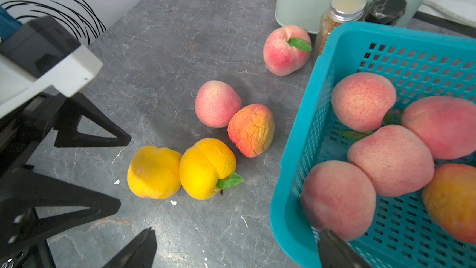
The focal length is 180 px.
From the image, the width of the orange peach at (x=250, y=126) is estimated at 7 centimeters.
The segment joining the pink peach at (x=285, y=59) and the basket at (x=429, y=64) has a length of 17 centimeters.
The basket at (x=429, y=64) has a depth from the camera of 22 centimeters.
